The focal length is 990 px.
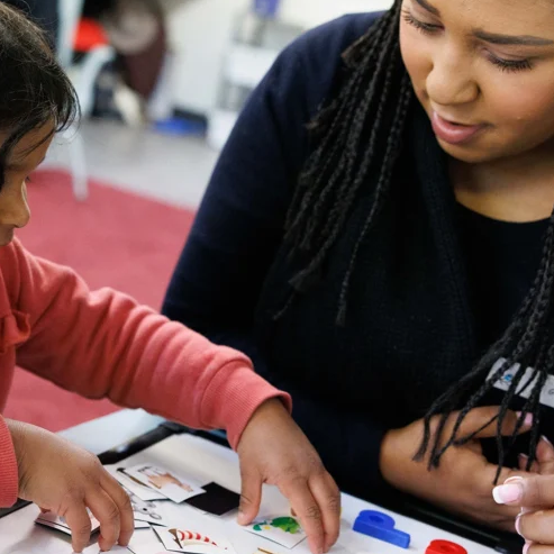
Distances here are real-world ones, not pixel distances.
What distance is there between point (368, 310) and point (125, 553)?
1.34 feet

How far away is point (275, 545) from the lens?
0.76m

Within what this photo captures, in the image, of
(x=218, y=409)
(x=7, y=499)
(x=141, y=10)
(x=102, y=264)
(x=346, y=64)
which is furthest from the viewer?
(x=141, y=10)

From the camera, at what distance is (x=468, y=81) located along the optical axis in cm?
86

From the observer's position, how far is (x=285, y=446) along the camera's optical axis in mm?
852

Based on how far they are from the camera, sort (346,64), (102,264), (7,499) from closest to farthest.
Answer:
(7,499), (346,64), (102,264)

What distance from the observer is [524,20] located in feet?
2.67

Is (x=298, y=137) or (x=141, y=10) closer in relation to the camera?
(x=298, y=137)

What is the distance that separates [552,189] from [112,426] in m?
0.50

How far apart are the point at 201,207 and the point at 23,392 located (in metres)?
1.14

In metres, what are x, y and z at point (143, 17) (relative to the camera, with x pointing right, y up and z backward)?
(-0.79, 1.53, -5.79)

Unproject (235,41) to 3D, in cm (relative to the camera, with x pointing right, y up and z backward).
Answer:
(-24, 138, -577)

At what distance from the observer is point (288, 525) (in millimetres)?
795

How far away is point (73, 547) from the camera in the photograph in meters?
0.68

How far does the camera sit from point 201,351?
0.94m

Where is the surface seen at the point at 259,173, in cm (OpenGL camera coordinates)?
(-2, 11, -108)

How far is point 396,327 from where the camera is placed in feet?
3.28

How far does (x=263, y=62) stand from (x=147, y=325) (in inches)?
188

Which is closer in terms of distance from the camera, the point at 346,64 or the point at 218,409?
the point at 218,409

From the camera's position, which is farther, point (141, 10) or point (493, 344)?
point (141, 10)

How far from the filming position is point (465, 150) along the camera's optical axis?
0.94 meters

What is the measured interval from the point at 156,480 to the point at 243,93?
5180 mm

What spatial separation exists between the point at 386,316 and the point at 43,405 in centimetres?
122
